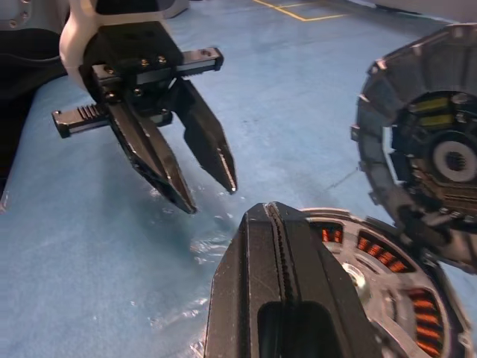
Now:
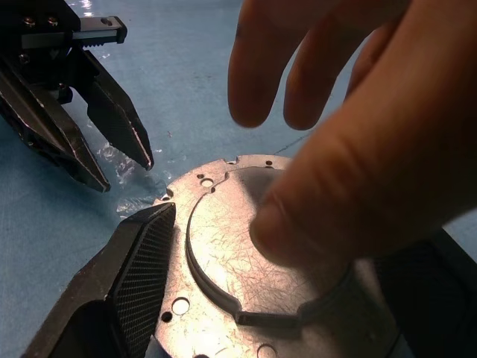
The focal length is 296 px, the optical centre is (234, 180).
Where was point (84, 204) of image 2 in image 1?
[162, 246]
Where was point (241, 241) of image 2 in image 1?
hidden
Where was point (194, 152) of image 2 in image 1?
[251, 194]
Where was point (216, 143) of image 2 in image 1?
[270, 184]
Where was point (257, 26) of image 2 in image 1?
moved
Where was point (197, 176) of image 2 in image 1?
hidden
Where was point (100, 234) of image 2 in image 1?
[178, 273]
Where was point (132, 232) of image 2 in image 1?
on the gripper
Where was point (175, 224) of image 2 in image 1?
hidden
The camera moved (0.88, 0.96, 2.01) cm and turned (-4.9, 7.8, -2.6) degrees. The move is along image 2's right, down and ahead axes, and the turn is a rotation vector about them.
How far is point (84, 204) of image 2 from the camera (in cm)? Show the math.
Same point in image 1: (162, 246)
Lens distortion: small
Corrected for the turn = (162, 246) rotated by (4.9, -7.8, 2.6) degrees = (117, 218)
Parallax in x = 117 - 84 = 33 px
Pixels from centre = 117 - 234 = -117 px
Depth = (focal length * move right - pixels from centre * move ahead) / parallax = (296 * 0.88 - (-117) * 2.01) / 33 = (260.48 - (-235.17)) / 33 = 495.65 / 33 = 15.0 cm
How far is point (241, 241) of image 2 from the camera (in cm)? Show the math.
Same point in image 1: hidden, so can't triangulate
Depth ≈ 9.3 cm
